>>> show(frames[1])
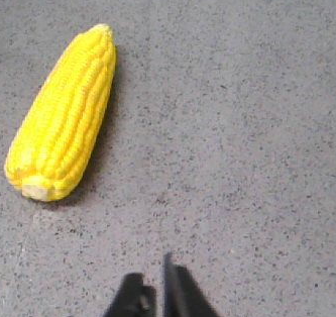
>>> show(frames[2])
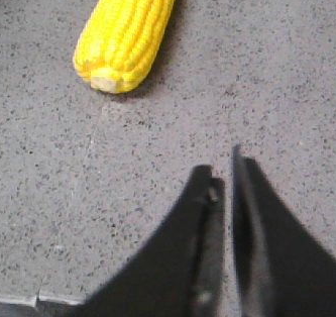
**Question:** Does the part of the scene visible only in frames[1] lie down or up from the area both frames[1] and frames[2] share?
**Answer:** up

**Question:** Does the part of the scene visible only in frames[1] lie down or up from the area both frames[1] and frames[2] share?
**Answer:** up

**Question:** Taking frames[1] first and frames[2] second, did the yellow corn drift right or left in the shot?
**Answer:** right

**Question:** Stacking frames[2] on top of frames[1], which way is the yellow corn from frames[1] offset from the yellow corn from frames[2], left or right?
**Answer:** left

